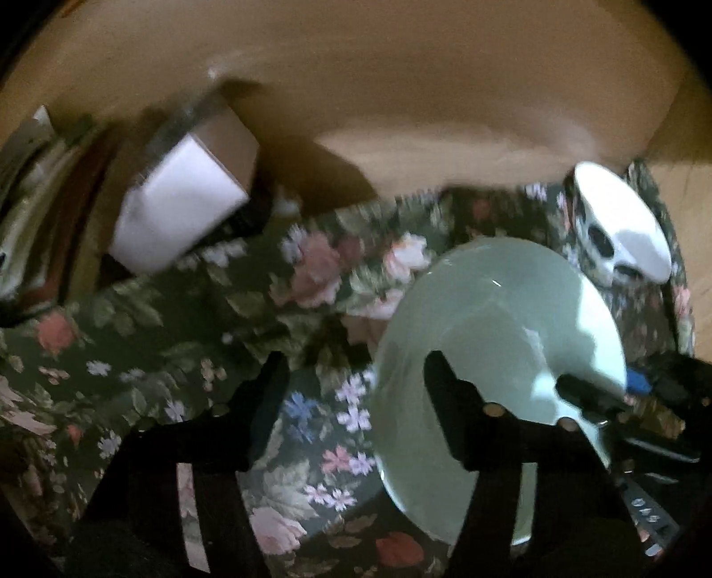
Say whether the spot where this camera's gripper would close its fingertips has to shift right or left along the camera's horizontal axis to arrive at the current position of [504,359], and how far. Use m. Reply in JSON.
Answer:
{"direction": "right", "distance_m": 0.085}

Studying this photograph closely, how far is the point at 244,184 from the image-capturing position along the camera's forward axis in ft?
0.31

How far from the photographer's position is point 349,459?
0.12 meters

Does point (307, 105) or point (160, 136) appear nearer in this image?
point (160, 136)

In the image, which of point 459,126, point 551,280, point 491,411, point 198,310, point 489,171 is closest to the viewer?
point 491,411

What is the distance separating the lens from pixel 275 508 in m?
0.10

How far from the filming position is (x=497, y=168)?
19.4 centimetres

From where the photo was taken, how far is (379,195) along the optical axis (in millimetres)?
203

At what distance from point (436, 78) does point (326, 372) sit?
179 mm

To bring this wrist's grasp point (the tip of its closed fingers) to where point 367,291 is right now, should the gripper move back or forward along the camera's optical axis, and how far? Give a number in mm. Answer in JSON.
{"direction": "forward", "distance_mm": 34}

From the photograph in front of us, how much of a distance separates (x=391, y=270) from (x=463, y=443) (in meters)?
0.12

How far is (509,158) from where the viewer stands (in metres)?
0.19

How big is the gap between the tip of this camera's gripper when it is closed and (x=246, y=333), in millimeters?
65

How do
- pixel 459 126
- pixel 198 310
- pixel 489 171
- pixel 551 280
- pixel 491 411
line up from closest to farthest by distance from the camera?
pixel 491 411 < pixel 198 310 < pixel 551 280 < pixel 459 126 < pixel 489 171

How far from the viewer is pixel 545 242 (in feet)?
0.64

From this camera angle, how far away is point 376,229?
0.15m

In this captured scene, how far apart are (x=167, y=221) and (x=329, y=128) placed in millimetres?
109

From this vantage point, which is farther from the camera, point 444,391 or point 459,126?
point 459,126

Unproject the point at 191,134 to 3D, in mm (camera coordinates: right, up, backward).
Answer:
(-56, 51, -69)

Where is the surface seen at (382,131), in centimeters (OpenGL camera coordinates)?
(1.7, 9.9, -15.4)

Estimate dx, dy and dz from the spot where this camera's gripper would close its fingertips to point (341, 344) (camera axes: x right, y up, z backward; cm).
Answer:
(-0.7, 0.3, -1.5)

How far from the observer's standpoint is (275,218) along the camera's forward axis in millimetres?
120

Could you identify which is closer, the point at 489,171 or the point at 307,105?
the point at 307,105

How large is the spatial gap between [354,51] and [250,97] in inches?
2.37

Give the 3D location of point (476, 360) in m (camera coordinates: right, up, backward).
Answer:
(0.066, -0.040, -0.135)

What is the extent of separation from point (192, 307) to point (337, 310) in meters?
0.09

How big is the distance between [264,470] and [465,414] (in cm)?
10.9
